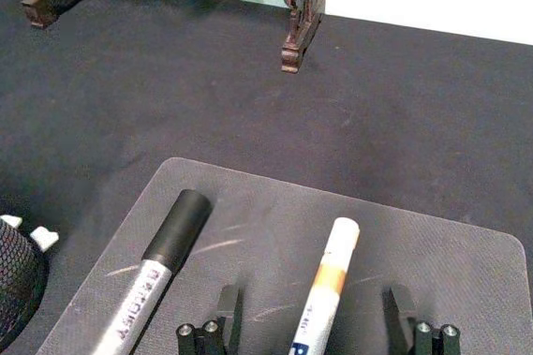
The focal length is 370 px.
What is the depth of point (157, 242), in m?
0.193
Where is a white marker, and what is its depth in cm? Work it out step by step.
Position in the image: (309, 346)
Edges: (309, 293), (337, 303)
Apparent size = √((337 - 309)² + (303 - 293)²) = 30 px
Actual size ≈ 1.4 cm
Depth = focal length × actual size / apparent size = 370 × 1.4 / 30 = 17.3 cm
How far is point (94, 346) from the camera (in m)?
0.176
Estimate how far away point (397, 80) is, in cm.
29.8
